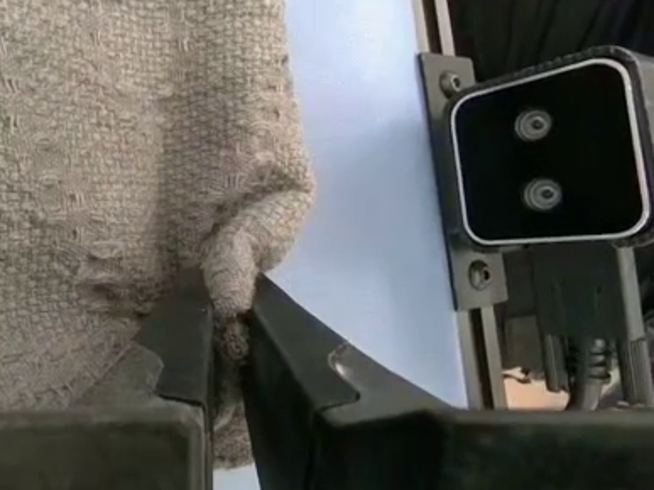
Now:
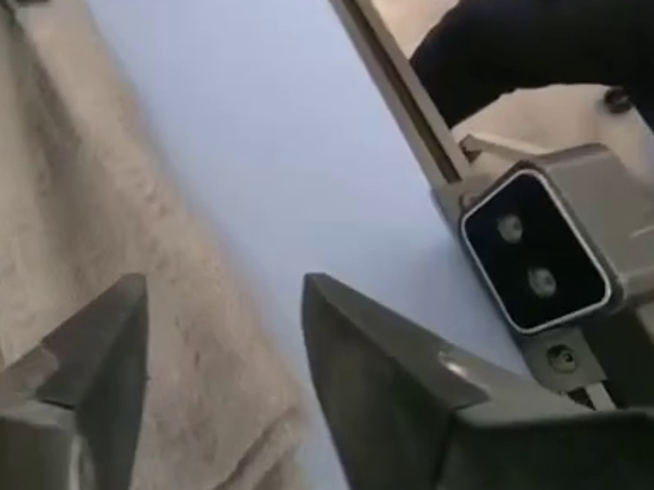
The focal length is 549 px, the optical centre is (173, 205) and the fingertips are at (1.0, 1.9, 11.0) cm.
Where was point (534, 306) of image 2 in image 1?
[509, 217]
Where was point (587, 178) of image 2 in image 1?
out of view
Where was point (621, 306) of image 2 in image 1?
[646, 243]
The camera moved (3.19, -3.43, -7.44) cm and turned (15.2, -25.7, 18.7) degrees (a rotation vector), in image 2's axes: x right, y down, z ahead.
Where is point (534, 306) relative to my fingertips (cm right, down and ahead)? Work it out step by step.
Same point in image 1: (509, 217)
Lens distortion: small
With the camera's turn undone = (509, 217) rotated by (-15.2, 25.7, -18.7) degrees = (1035, 183)
Parallax in x = 1035 - 534 = 501 px
Pixels from centre = 1035 - 173 = 862 px
Depth = (focal length * move right - pixels from centre * move ahead) / parallax = (549 * 3.19 - 862 * (-7.44)) / 501 = (1751.31 - (-6413.28)) / 501 = 8164.59 / 501 = 16.3 cm
Right of the camera: about 10.9 cm
Down from the camera: about 3.0 cm
From the fingertips = (right, down, depth) - fingertips = (10.9, 3.0, 16.3) - (1.0, 1.9, 11.0) = (9.9, 1.1, 5.3) cm
Between the fingers? no
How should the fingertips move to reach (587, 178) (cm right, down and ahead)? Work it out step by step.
Same point in image 1: out of view, so can't triangulate
Depth by eye: about 14.7 cm
Right of the camera = (x - centre x) * depth / focal length = (587 - 173) * 14.7 / 549 = 11.1 cm
Down from the camera = (y - centre y) * depth / focal length = (178 - 205) * 14.7 / 549 = -0.7 cm
From the fingertips = (right, down, depth) - fingertips = (11.1, -0.7, 14.7) - (1.0, 1.9, 11.0) = (10.1, -2.6, 3.7) cm
Between the fingers? no
